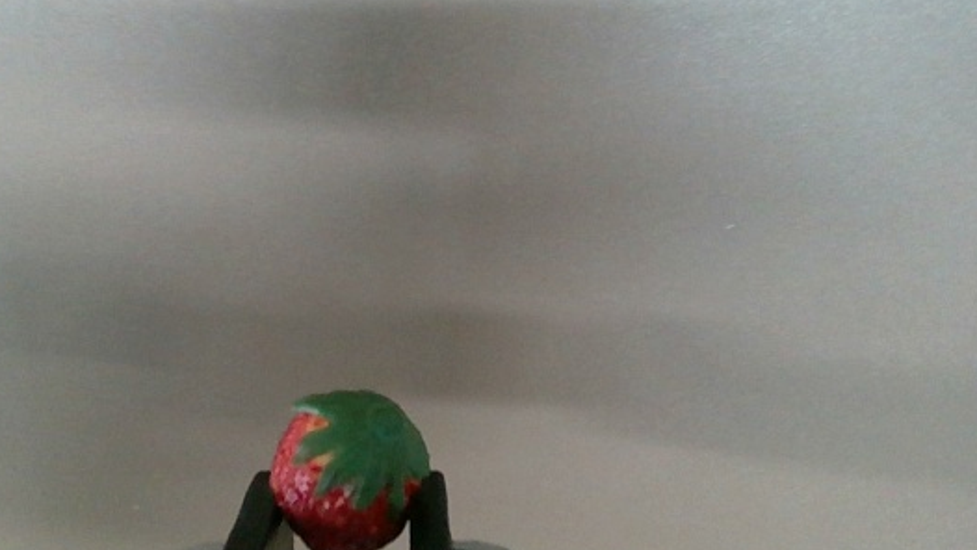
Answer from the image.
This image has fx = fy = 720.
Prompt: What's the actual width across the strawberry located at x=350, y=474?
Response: 0.03 m.

